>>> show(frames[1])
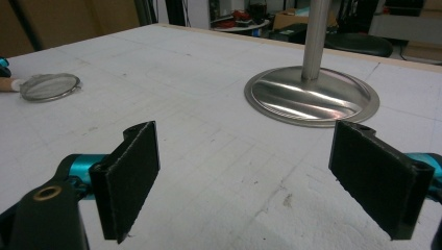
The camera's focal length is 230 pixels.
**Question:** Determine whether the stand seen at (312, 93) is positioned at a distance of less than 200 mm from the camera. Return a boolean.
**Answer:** false

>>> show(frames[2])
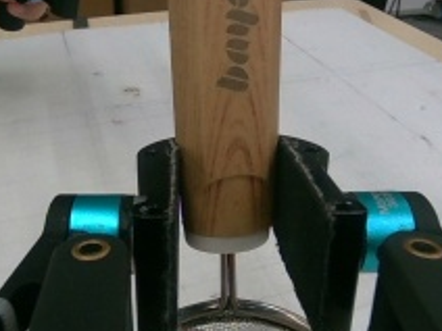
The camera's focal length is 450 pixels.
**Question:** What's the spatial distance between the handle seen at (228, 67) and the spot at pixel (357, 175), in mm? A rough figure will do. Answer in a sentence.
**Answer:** Taking depth into account, the handle seen at (228, 67) and the spot at pixel (357, 175) are 266 mm apart.

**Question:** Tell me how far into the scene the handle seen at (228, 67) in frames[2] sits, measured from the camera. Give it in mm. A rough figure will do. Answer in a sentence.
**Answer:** Looking through the camera, the handle seen at (228, 67) in frames[2] is about 84 mm away.

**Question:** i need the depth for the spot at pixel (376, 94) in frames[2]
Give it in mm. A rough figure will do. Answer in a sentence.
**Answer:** The spot at pixel (376, 94) in frames[2] lies at roughly 436 mm from the camera.

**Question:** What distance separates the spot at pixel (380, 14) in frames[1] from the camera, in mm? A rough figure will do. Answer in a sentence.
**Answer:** Judging by eye, the spot at pixel (380, 14) in frames[1] is 1559 mm from the camera.

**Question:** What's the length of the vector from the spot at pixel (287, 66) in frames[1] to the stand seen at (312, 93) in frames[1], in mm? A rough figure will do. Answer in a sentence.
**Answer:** The real-world distance between the spot at pixel (287, 66) in frames[1] and the stand seen at (312, 93) in frames[1] is approximately 96 mm.

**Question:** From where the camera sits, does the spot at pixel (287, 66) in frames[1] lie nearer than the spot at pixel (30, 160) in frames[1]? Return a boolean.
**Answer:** false

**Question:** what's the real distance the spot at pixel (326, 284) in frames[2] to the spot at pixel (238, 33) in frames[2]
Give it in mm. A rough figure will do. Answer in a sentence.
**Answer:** As the crow flies, the spot at pixel (326, 284) in frames[2] to the spot at pixel (238, 33) in frames[2] is 46 mm.

